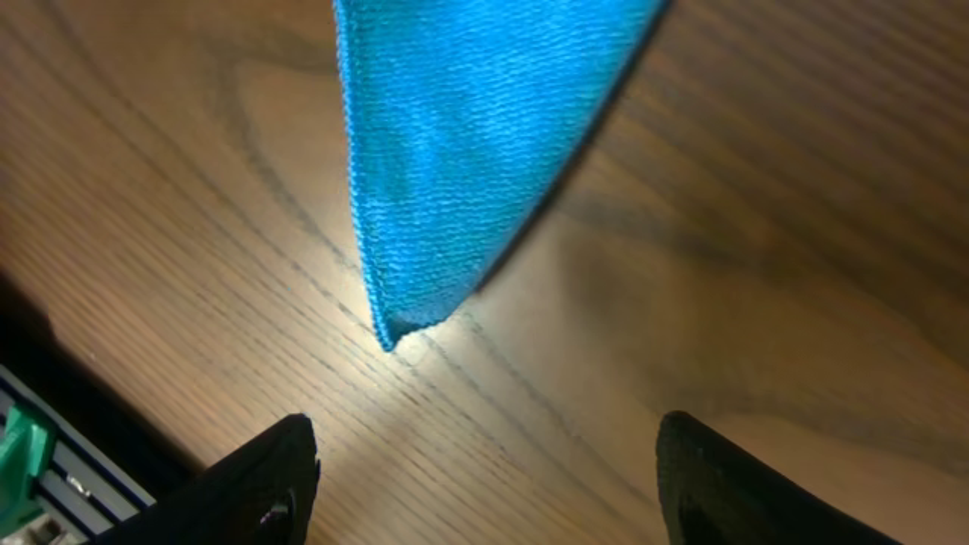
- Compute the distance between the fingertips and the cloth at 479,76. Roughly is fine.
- 9 centimetres in a straight line.
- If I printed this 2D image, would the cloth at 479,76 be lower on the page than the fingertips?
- No.
